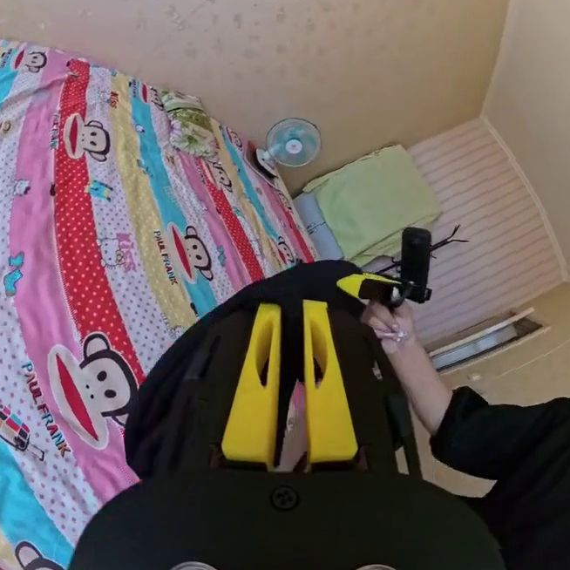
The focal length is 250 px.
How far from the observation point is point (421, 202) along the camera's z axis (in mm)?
2318

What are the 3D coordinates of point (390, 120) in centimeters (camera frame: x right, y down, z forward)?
(98.4, -159.9, 194.6)

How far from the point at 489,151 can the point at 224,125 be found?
2.958 metres

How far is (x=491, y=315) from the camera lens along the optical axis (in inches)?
90.13

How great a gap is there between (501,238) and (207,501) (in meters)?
3.354

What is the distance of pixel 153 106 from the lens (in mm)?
940

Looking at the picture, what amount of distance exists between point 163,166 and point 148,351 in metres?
0.740

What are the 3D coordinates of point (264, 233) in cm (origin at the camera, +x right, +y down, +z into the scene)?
(-11.0, -27.9, 130.8)

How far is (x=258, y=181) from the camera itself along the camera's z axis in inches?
61.34

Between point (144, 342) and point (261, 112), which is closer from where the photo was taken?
point (144, 342)

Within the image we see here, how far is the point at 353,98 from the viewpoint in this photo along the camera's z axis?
158.3 cm

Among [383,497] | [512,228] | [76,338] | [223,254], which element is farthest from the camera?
[512,228]

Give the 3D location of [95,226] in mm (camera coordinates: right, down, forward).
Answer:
(-498, -164, 531)

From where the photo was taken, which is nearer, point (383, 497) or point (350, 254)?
point (383, 497)

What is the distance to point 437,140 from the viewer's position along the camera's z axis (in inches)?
92.06

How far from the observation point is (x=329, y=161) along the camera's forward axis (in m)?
2.396

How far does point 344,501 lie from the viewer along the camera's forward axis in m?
0.041

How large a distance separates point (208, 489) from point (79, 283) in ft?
1.978

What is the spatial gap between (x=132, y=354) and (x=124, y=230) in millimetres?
348

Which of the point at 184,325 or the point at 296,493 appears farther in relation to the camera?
the point at 184,325

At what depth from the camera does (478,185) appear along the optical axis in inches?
86.84

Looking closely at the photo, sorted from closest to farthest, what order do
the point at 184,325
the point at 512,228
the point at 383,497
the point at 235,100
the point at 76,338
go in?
the point at 383,497 → the point at 76,338 → the point at 184,325 → the point at 235,100 → the point at 512,228

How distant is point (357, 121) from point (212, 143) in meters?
1.415
